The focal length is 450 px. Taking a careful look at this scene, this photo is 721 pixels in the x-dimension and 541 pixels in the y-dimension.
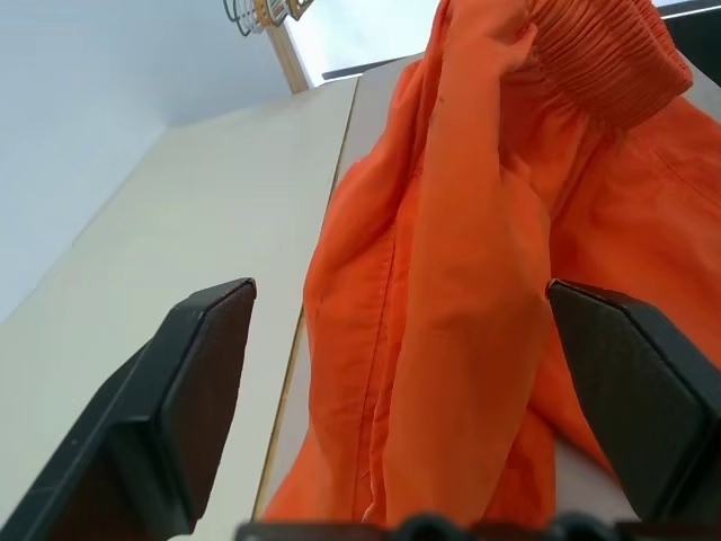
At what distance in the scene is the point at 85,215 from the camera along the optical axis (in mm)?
615

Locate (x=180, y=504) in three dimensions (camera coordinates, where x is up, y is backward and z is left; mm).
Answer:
(-36, -68, 28)

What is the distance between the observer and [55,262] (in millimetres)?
565

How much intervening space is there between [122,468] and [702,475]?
8.2 cm

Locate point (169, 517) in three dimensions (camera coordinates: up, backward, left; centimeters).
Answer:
(-3.8, -6.8, 2.9)

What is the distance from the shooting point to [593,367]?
0.283 feet

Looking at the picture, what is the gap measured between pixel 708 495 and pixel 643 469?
0.036 ft

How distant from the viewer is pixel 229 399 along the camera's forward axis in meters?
0.09

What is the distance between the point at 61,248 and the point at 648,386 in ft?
2.18

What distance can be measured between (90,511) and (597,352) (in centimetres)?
8.6

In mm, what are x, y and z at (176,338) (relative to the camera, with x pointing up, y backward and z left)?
(-11, -72, 30)

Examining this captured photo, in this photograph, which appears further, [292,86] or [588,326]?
[292,86]

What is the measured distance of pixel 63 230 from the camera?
57.8cm

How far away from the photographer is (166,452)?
0.06m

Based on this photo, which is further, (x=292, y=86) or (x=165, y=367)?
(x=292, y=86)

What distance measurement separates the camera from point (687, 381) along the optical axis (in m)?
0.06

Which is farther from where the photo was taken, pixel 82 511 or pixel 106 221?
pixel 106 221

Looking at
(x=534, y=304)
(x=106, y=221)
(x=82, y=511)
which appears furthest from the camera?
(x=106, y=221)

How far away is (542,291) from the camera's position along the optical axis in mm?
111

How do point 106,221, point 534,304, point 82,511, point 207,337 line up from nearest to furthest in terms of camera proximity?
point 82,511 → point 207,337 → point 534,304 → point 106,221

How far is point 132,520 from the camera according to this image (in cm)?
6.2

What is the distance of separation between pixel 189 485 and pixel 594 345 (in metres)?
0.08
